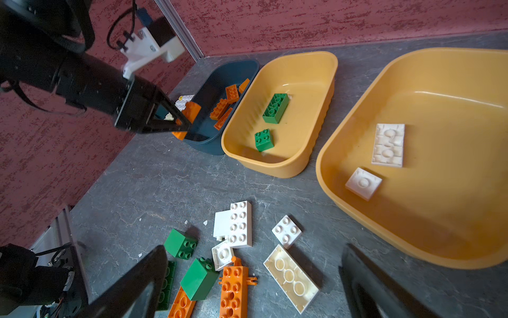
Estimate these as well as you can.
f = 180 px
- the small green brick at pixel <263, 137> left/right from fingers: right: 1 in
- axial distance tip to the small green brick at pixel <263, 137>: 10 in
